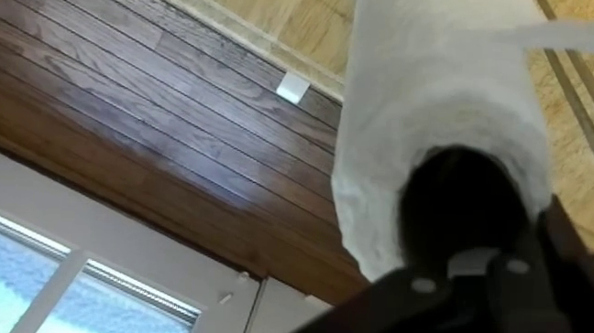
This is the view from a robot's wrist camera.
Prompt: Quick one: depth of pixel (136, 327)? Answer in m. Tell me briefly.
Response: Pixel (136, 327) appears at a camera distance of 1.60 m.

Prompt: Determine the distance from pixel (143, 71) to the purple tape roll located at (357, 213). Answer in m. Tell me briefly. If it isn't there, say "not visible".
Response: not visible

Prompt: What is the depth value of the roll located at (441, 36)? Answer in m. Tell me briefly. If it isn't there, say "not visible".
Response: From the viewpoint of this photo, the roll located at (441, 36) is 0.17 m away.

